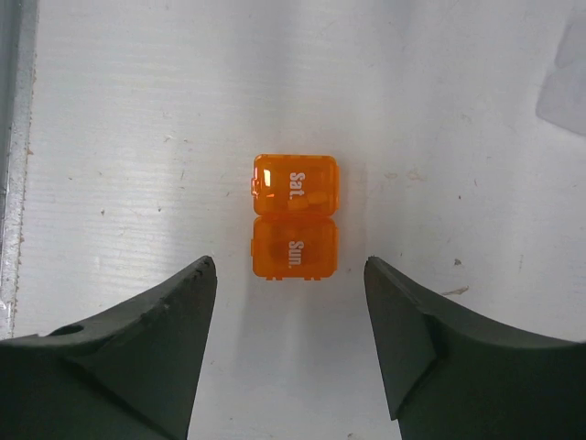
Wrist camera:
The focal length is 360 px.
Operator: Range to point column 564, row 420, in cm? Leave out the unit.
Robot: 4.6
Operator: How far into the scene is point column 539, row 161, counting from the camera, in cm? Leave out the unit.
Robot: 19.4
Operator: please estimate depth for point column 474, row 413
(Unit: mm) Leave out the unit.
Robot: 65
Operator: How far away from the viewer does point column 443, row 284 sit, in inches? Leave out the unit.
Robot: 7.7
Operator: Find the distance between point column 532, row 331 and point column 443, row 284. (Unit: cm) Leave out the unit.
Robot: 5.9
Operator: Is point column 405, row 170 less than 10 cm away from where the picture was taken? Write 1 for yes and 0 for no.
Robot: 0
